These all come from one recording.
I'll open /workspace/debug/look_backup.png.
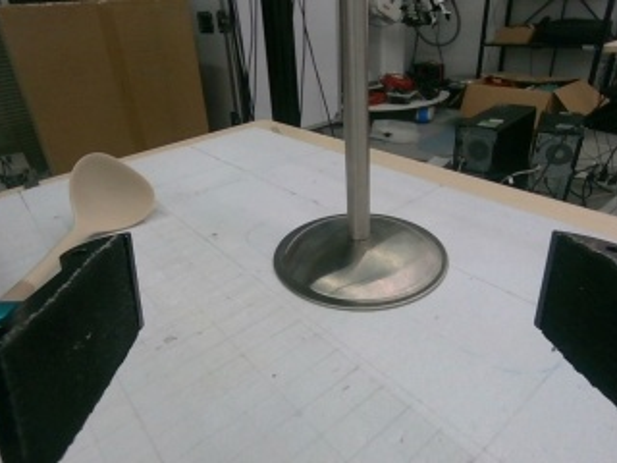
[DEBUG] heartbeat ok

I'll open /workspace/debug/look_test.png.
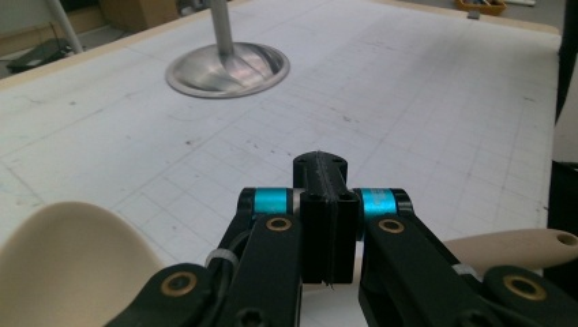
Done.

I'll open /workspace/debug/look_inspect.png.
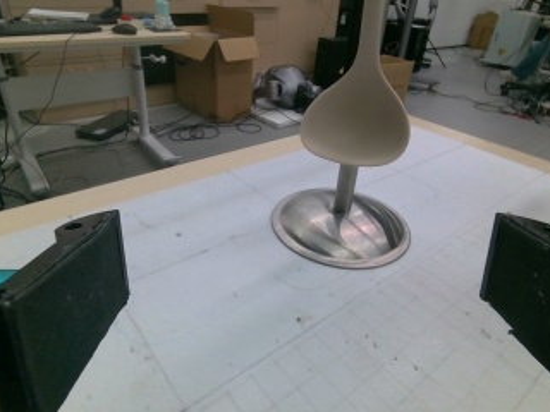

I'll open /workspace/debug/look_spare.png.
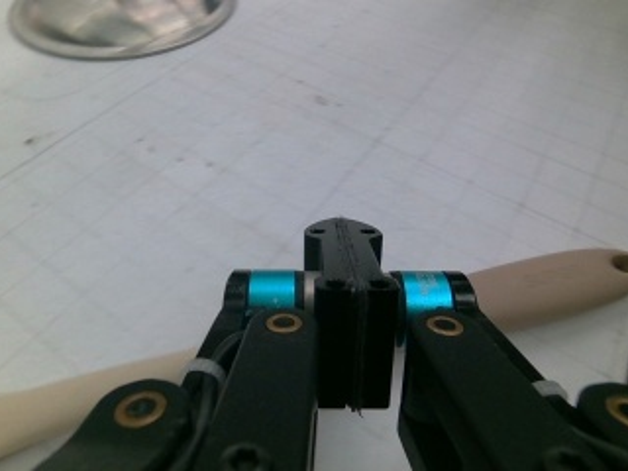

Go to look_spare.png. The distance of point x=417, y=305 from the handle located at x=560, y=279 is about 0.11 m.
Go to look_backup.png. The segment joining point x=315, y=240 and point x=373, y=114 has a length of 2.80 m.
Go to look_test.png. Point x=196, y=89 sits 0.32 m from the camera.
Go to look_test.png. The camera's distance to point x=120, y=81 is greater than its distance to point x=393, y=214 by 0.27 m.
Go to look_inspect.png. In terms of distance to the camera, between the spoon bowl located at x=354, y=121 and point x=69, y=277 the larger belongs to the spoon bowl located at x=354, y=121.
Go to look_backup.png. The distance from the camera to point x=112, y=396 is 0.24 m.
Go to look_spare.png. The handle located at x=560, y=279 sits 0.16 m from the camera.
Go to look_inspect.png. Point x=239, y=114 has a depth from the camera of 2.57 m.
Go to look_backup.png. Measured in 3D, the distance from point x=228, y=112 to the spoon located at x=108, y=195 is 1.99 m.
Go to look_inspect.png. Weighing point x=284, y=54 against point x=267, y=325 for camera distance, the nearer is point x=267, y=325.
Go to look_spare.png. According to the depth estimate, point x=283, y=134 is 0.21 m from the camera.
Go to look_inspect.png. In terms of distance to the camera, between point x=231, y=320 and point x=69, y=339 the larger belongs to point x=231, y=320.
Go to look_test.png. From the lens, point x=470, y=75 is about 0.35 m away.
